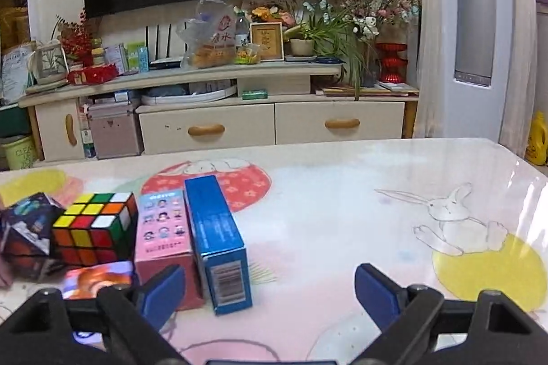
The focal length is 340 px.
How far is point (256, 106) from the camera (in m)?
1.208
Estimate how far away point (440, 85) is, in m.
1.103
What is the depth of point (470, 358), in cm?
5.3
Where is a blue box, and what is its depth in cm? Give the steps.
Pixel: (219, 243)
Opposite edges: (195, 249), (242, 239)
Apparent size = sqrt((242 - 195)**2 + (249 - 239)**2) = 48 px
Physical size ~ 2.7 cm
Depth = focal length * physical size / apparent size = 340 * 2.7 / 48 = 19.1 cm
